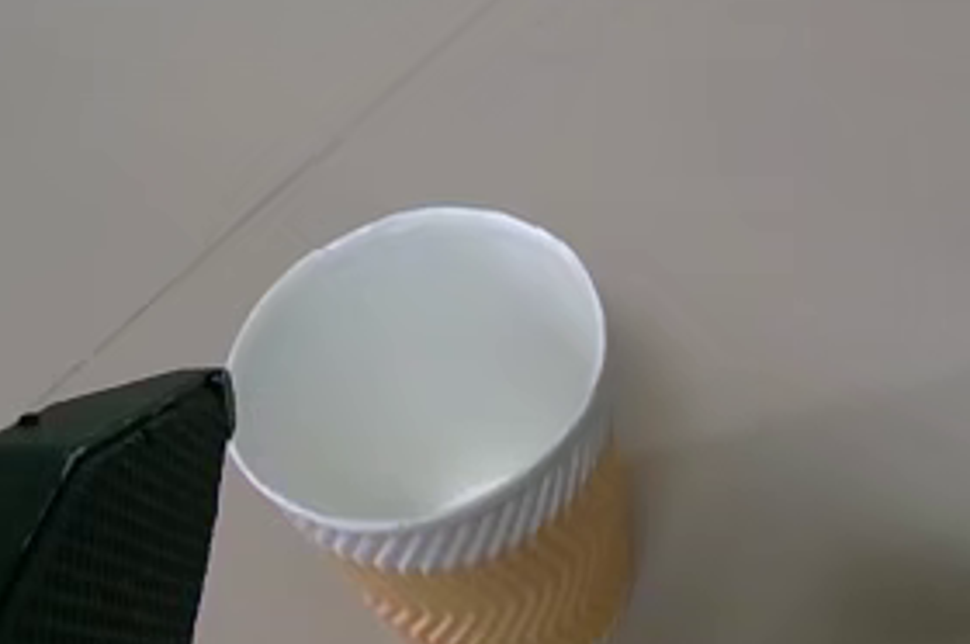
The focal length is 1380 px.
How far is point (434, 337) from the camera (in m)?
0.28
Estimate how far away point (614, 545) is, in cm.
28.4
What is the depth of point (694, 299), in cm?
35.4
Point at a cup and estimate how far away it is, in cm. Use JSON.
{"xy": [417, 372], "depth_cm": 28.7}
